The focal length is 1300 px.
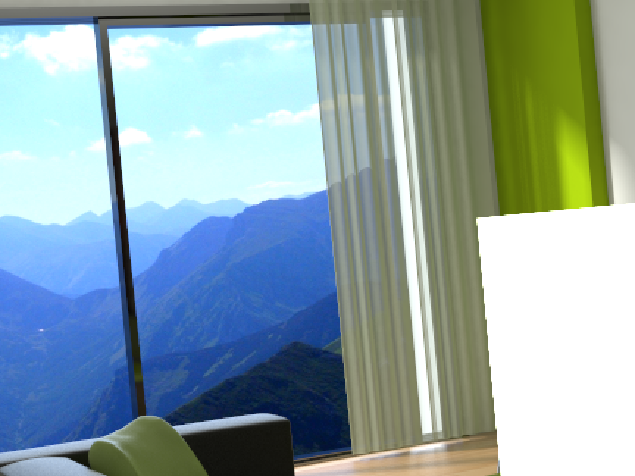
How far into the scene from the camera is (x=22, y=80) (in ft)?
41.4

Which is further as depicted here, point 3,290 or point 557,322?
point 3,290

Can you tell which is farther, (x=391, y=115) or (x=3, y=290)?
(x=3, y=290)

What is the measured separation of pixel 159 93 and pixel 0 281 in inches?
94.8

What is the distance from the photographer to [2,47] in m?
12.6

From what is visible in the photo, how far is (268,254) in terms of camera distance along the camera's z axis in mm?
13037

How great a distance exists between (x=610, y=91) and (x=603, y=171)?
0.41 meters

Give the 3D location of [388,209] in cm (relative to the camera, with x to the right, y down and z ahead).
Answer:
(39, -16, 710)

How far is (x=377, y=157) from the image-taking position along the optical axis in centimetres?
712

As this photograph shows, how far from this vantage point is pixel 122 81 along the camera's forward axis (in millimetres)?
12900

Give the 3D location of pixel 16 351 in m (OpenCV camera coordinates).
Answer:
(-2.89, 1.10, 12.53)

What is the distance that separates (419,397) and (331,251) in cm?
592

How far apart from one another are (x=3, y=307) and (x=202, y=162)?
7.86ft

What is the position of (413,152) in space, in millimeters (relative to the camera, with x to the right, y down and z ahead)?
(531, -473, 7195)

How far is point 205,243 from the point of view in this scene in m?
13.0

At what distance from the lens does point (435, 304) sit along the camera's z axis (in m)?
7.20

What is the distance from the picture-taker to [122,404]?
12847 millimetres

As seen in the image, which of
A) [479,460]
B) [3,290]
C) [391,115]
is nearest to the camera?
[479,460]

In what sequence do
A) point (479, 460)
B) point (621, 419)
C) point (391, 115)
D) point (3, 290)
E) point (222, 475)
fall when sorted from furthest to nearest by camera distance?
point (3, 290) > point (391, 115) > point (479, 460) > point (222, 475) > point (621, 419)

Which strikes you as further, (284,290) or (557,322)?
(284,290)

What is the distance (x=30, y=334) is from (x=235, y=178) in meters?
2.52

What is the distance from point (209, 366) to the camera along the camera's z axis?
13.0 m

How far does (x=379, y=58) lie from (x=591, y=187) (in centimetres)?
134
